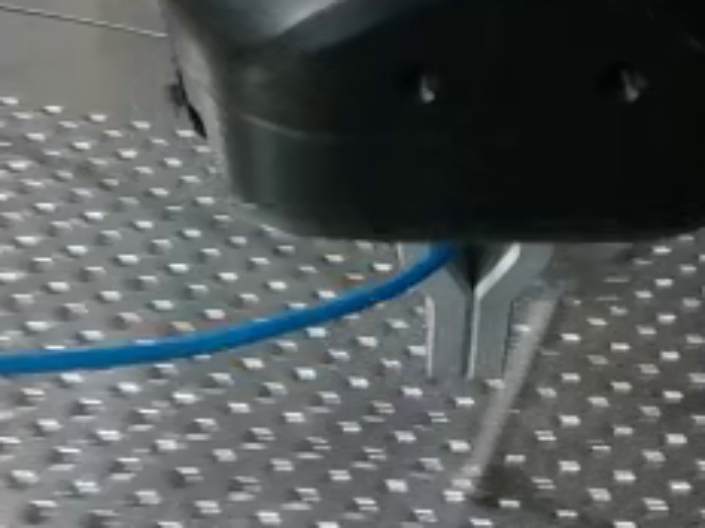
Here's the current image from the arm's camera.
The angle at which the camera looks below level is 47°.
